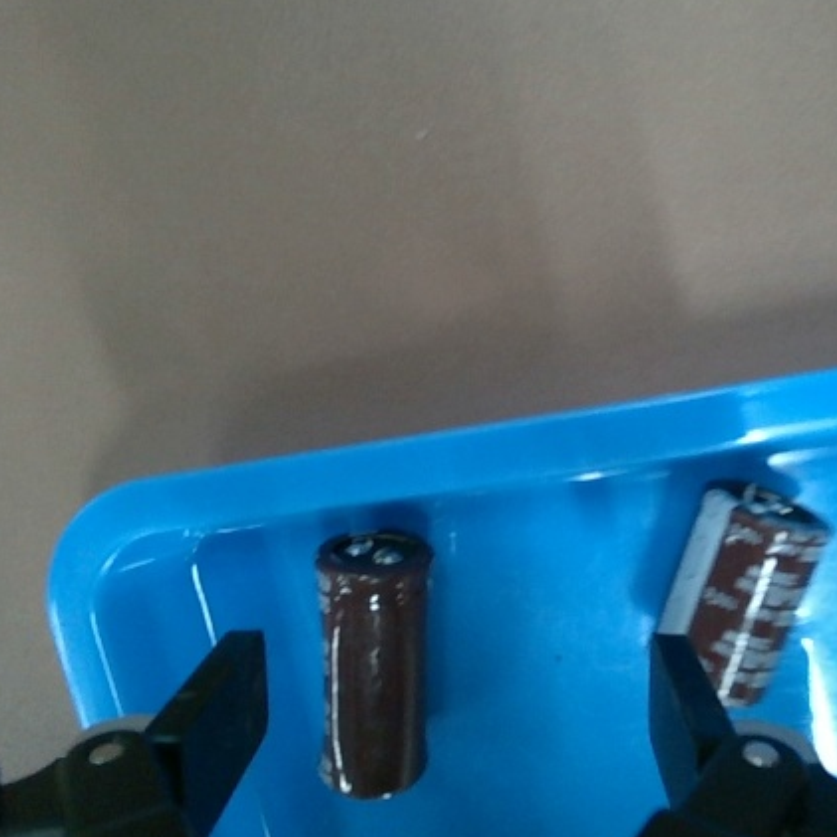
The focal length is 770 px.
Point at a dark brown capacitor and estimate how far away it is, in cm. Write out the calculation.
Pixel: (752, 549)
Edge pixels: (678, 568), (794, 616)
Size in the image = sqrt((794 - 678)^2 + (616 - 568)^2) = 126 px
Real size ≈ 2.7 cm
Depth = focal length * real size / size in the image = 770 * 2.7 / 126 = 16.5 cm
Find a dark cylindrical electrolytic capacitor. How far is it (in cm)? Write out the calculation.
Pixel: (372, 575)
Edge pixels: (374, 533), (374, 796)
Size in the image = 796 - 533 = 263 px
Real size ≈ 6.6 cm
Depth = focal length * real size / size in the image = 770 * 6.6 / 263 = 19.3 cm
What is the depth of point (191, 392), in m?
0.208
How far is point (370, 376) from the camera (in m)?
0.201
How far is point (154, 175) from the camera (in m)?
0.198
